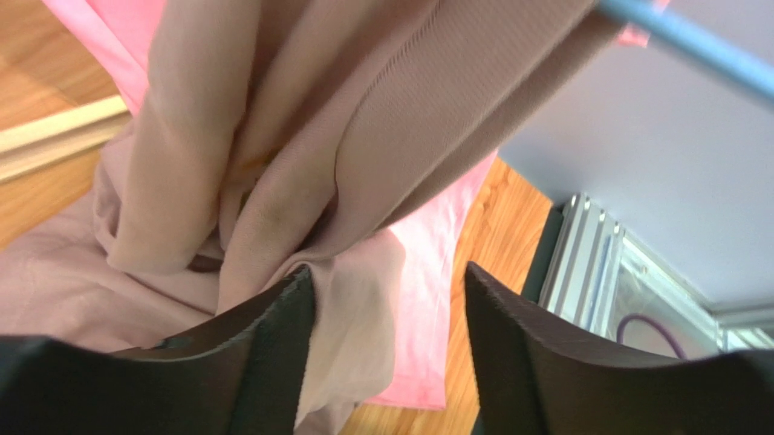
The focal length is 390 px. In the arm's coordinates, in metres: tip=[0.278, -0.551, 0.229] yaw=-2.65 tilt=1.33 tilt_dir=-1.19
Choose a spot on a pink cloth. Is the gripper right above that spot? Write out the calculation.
Pink cloth: pixel (111, 25)
Spot straight below the gripper: (288, 341)
Error right in the image ~ -0.159 m
Error up in the image ~ 0.185 m
Image right, in the arm's axes = (cos(yaw), sin(yaw)) = (cos(-2.65), sin(-2.65)) = (-0.882, -0.472)
Image up, in the arm's axes = (-sin(yaw), cos(yaw)) = (0.472, -0.882)
Move = error right * image right + error up * image up = -0.159 * (-0.882, -0.472) + 0.185 * (0.472, -0.882) = (0.228, -0.088) m
Goal = tip + move = (0.278, -0.551) + (0.228, -0.088) = (0.506, -0.639) m
Length of the move = sqrt(0.228**2 + (-0.088)**2) = 0.244 m
Lined up (within 0.02 m)? 0.244 >= 0.02, so no
